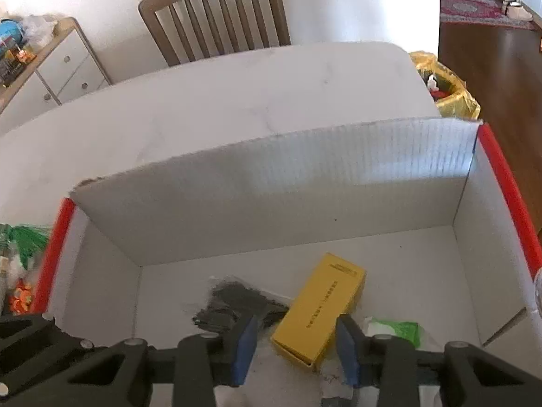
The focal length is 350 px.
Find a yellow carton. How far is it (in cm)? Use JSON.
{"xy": [332, 289], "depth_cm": 21.3}
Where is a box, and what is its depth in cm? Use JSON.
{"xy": [419, 202], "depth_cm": 22.8}
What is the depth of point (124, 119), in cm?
42.9
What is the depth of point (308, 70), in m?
0.40
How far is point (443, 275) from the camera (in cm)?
23.5
